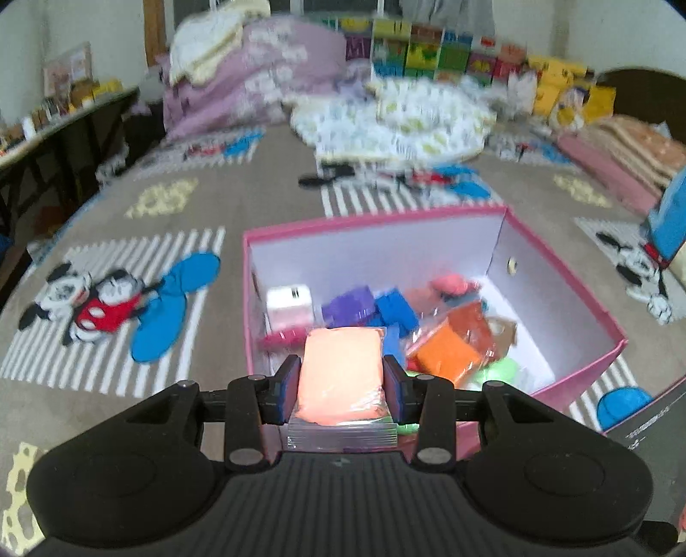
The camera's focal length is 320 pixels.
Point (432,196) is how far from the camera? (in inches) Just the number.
21.5
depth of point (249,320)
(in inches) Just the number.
8.3
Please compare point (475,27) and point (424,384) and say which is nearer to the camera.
point (424,384)
